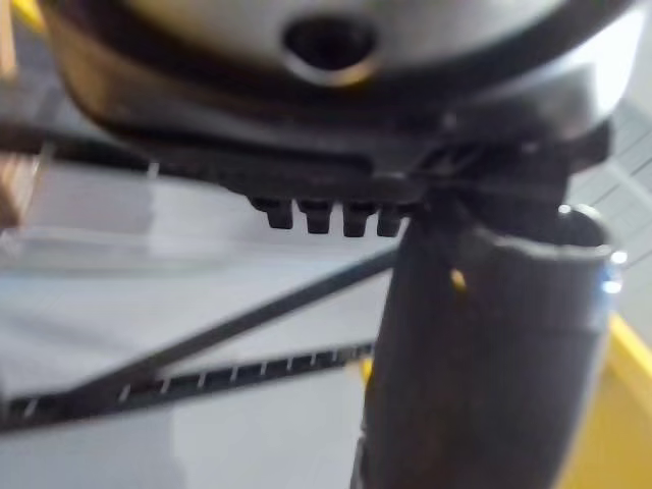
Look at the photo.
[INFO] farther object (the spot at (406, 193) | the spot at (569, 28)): the spot at (406, 193)
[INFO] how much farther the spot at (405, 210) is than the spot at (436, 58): 4 centimeters
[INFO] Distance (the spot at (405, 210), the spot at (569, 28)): 5 centimeters
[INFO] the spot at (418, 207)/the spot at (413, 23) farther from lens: the spot at (418, 207)
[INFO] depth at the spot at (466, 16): 4 centimeters
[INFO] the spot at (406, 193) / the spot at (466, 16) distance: 3 centimeters
